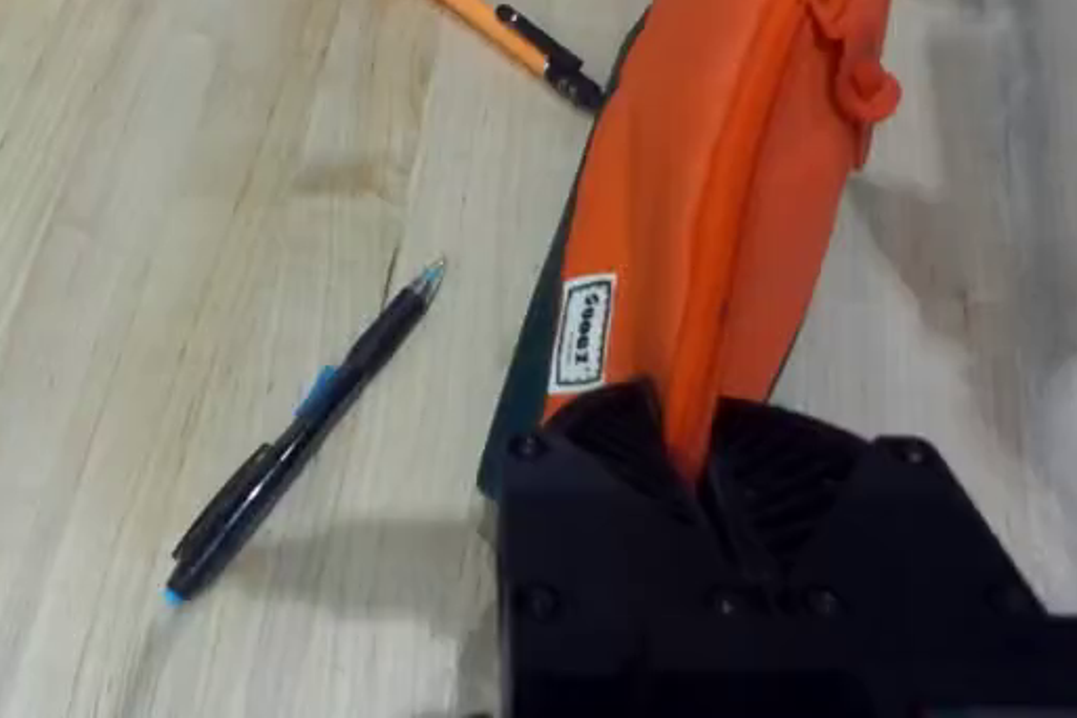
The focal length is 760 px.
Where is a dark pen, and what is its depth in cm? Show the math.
Location: (309, 425)
Edges: (168, 594), (439, 263)
Size in pixels = sqrt((439 - 168)^2 + (594 - 263)^2) = 428 px
Actual size ≈ 14.4 cm
Depth = focal length * actual size / size in pixels = 760 * 14.4 / 428 = 25.6 cm
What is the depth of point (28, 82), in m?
0.324
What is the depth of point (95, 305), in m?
0.287
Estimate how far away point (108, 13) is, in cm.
33.6
